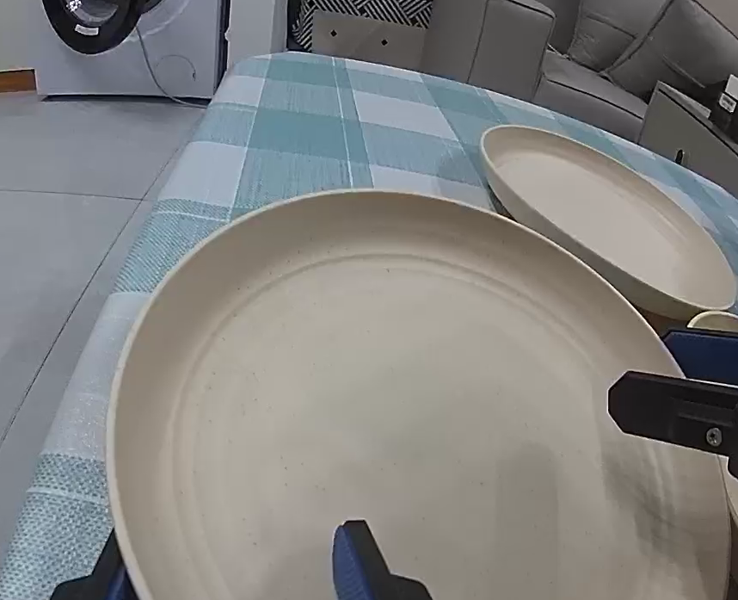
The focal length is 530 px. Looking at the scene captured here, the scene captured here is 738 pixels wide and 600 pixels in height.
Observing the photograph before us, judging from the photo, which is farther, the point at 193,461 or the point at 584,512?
the point at 584,512

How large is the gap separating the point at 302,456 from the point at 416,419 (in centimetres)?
3.9

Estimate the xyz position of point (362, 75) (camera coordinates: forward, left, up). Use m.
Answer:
(0.475, -0.004, 0.215)

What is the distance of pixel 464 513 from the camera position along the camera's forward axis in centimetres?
14.0

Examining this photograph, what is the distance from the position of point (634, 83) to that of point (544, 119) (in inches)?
52.85

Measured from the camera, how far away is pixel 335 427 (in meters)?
0.148

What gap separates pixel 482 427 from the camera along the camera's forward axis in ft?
0.535

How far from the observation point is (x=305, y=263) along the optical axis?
0.180 m

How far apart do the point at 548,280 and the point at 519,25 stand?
3.982ft

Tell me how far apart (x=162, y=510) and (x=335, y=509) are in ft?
0.149

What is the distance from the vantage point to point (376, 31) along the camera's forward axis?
1.876 meters

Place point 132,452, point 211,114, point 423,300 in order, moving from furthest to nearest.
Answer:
point 211,114
point 423,300
point 132,452

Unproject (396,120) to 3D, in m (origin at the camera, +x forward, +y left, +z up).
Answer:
(0.394, -0.027, 0.139)

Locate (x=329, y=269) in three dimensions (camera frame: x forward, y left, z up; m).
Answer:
(0.183, 0.013, 0.010)

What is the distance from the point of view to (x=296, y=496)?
0.130 metres

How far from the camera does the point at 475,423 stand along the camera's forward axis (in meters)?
0.163

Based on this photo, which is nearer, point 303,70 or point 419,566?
point 419,566

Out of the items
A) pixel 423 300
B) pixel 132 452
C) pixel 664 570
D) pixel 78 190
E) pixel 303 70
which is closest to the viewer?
pixel 132 452

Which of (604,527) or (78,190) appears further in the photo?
(78,190)

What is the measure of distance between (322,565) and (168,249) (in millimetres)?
149

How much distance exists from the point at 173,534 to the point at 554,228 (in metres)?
0.225

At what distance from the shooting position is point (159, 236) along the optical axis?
219 millimetres

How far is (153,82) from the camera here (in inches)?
55.87
